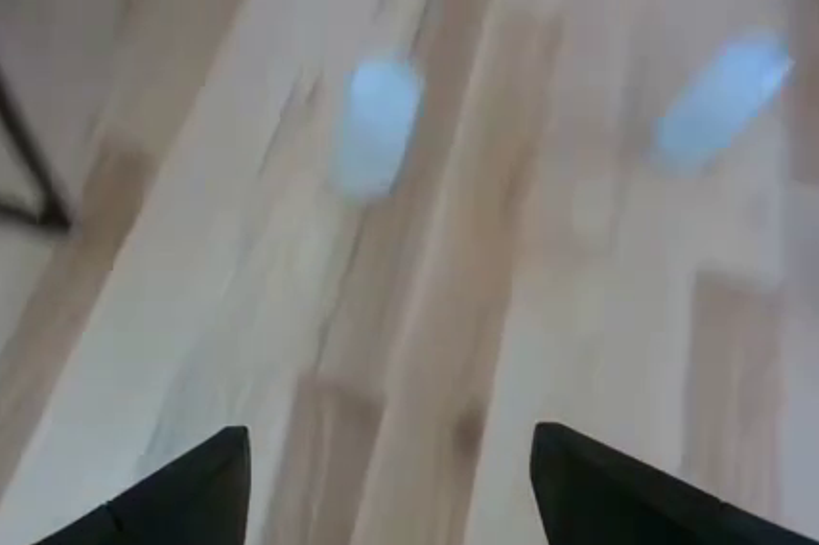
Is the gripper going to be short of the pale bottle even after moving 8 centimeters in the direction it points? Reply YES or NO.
YES.

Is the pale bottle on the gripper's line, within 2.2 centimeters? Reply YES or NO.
NO.

